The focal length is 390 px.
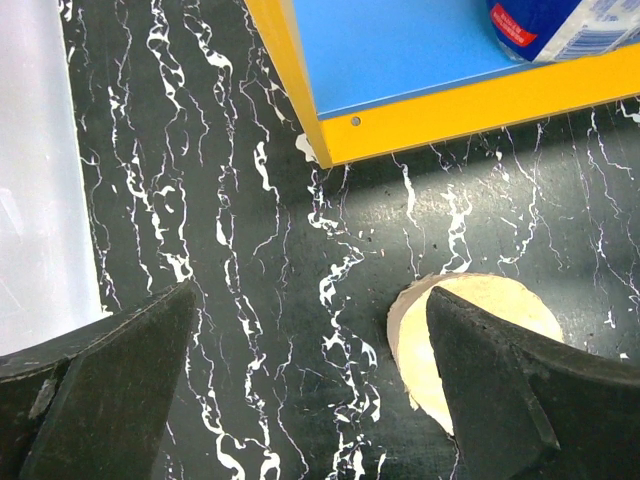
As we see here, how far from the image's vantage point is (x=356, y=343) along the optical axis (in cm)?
38.9

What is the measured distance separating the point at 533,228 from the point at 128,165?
42.4cm

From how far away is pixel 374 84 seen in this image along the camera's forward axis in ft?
0.832

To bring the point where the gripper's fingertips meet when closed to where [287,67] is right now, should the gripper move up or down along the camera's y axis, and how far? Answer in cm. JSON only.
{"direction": "up", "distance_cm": 10.4}

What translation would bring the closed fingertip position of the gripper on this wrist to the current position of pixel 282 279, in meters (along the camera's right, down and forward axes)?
(-0.029, 0.019, 0.252)

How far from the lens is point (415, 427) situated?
378 mm

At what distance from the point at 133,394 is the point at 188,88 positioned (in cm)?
39.4

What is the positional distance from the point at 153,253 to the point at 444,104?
0.335 meters

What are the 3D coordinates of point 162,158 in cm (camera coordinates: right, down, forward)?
(-16.3, -9.1, 42.4)

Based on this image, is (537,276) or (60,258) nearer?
(537,276)

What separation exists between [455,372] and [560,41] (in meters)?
0.200

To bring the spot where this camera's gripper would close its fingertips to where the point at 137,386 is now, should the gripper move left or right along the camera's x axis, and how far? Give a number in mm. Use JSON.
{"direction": "left", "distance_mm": 45}

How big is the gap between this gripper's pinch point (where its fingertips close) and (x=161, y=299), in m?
0.053

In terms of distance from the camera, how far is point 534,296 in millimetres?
270

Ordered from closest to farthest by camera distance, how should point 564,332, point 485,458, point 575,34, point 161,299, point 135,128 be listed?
point 485,458 → point 161,299 → point 575,34 → point 564,332 → point 135,128

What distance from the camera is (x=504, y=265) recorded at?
0.374 meters

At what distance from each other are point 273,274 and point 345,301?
78 millimetres

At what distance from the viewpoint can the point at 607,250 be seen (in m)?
0.363

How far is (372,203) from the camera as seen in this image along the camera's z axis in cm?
39.3

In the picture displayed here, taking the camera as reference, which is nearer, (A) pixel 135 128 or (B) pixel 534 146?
(B) pixel 534 146

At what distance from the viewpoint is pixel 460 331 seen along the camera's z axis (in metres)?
0.113

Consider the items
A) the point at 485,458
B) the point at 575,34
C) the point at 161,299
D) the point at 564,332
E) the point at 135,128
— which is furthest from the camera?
the point at 135,128

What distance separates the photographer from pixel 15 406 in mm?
61

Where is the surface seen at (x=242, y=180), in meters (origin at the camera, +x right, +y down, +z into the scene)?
(-0.074, -0.065, 0.411)

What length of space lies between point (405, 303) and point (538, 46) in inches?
7.66

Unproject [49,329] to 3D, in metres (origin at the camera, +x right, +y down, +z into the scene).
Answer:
(-0.274, 0.091, 0.403)
